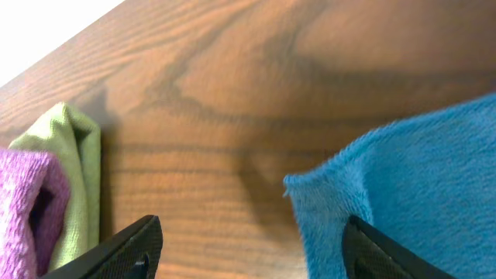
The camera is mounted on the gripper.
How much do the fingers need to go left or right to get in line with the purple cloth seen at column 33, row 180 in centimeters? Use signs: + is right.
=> -12.8
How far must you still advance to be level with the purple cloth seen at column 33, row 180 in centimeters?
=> 5.1
